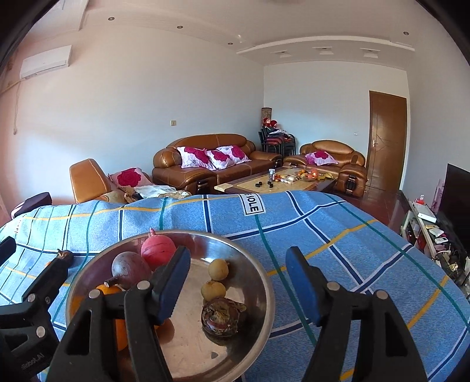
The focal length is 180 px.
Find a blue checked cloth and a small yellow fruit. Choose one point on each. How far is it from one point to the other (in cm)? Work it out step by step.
Blue checked cloth: at (354, 249), depth ~ 19.4 cm
Small yellow fruit: at (217, 268), depth ~ 21.2 cm
Difference across the image ~ 17.9 cm
Depth difference = 21.2 - 19.4 = 1.8 cm
Straight-line distance = sqrt(difference across the image**2 + depth difference**2) = sqrt(17.9**2 + 1.8**2) = 18.0 cm
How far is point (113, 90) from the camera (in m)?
1.663
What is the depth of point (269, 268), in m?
0.222
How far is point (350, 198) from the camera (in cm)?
256.2
